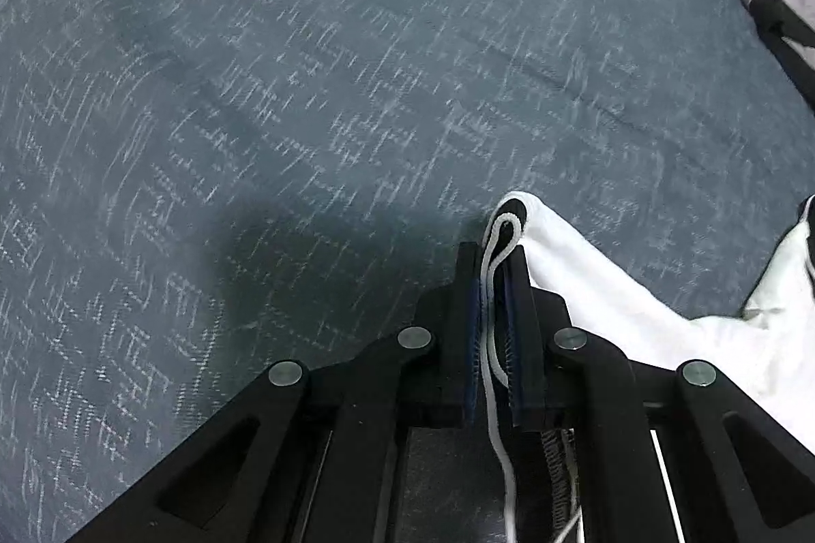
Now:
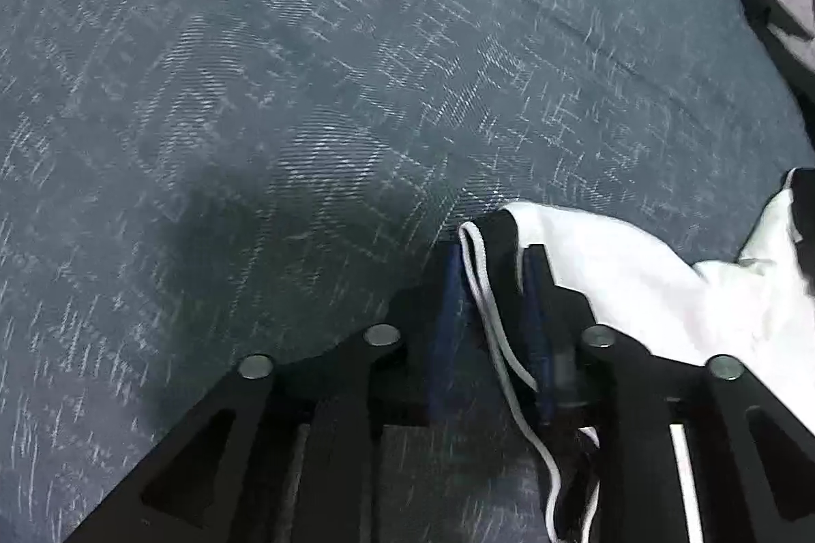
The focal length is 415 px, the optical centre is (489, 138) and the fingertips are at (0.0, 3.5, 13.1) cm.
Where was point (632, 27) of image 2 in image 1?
[620, 66]
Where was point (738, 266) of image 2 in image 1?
[741, 320]
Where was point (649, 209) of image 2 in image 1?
[637, 271]
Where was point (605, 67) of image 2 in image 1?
[587, 117]
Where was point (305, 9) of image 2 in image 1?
[255, 89]
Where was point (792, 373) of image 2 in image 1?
[805, 416]
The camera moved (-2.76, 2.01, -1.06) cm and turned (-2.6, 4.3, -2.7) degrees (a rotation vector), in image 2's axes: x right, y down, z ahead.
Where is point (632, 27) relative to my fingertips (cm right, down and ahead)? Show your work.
In image 1: (620, 66)
Lens distortion: too large to triangulate
Estimated depth ≈ 23.7 cm
Right of the camera ≈ 8.7 cm
Down from the camera ≈ -6.8 cm
From the fingertips = (right, down, depth) - fingertips = (8.7, -6.8, 23.7) - (0.0, 3.5, 13.1) = (8.7, -10.3, 10.6) cm
Between the fingers? no
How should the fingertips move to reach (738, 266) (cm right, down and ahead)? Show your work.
In image 1: (741, 320)
Lens distortion: significant, but it mostly cancels in the depth
Corrected for the turn = (741, 320) rotated by (2.6, -4.3, 2.7) degrees = (688, 301)
Parallax in x = 688 - 738 = -50 px
Pixels from centre = 688 - 489 = 199 px
Depth = (focal length × move right - pixels from centre × move ahead) / parallax = (415 × (-2.76) - 199 × (-1.06)) / (-50) = (-1145.4 - (-210.94)) / (-50) = -934.46 / (-50) = 18.7 cm
Right of the camera ≈ 13.4 cm
Down from the camera ≈ 7.0 cm
From the fingertips = (right, down, depth) - fingertips = (13.4, 7.0, 18.7) - (0.0, 3.5, 13.1) = (13.4, 3.5, 5.6) cm
Between the fingers? no
